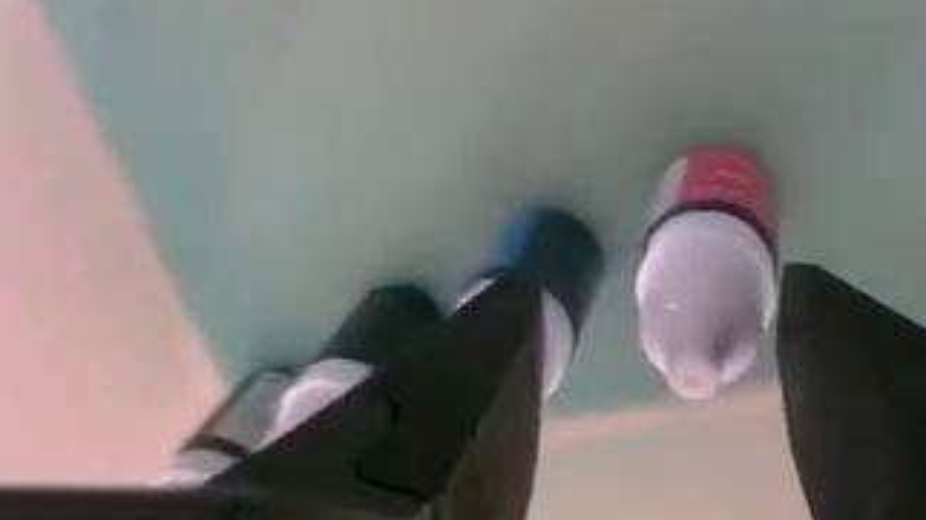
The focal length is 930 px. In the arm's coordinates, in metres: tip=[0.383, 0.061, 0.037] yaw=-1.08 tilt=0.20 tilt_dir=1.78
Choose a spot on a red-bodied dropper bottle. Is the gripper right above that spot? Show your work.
Red-bodied dropper bottle: pixel (708, 265)
Where the gripper would land: (671, 296)
Error right in the picture ≈ 0.004 m
Error up in the picture ≈ 0.003 m
Picture right, in the arm's axes = (cos(yaw), sin(yaw)) = (cos(-1.08), sin(-1.08)) = (0.471, -0.882)
Picture up, in the arm's axes = (-sin(yaw), cos(yaw)) = (0.882, 0.471)
Move = error right · picture right + error up · picture up = 0.004 · (0.471, -0.882) + 0.003 · (0.882, 0.471) = (0.005, -0.002) m
New position = tip + move = (0.383, 0.061) + (0.005, -0.002) = (0.388, 0.059) m
Length of the move = √(0.005² + (-0.002)²) = 0.005 m
Lined up (within 0.02 m)? 0.005 < 0.02, so yes
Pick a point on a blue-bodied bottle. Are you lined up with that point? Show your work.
Blue-bodied bottle: pixel (562, 251)
Where the gripper would land: (671, 296)
Error right in the picture ≈ -0.020 m
Error up in the picture ≈ -0.008 m (as if seen from straight overhead; perspective puts the point's pixel above the landing spot)
Picture right, in the arm's axes = (cos(yaw), sin(yaw)) = (cos(-1.08), sin(-1.08)) = (0.471, -0.882)
Picture up, in the arm's axes = (-sin(yaw), cos(yaw)) = (0.882, 0.471)
Move = error right · picture right + error up · picture up = -0.020 · (0.471, -0.882) + (-0.008) · (0.882, 0.471) = (-0.016, 0.014) m
New position = tip + move = (0.383, 0.061) + (-0.016, 0.014) = (0.367, 0.075) m
Length of the move = √((-0.016)² + 0.014²) = 0.021 m
Lined up (within 0.02 m)? 0.021 ≥ 0.02, so no
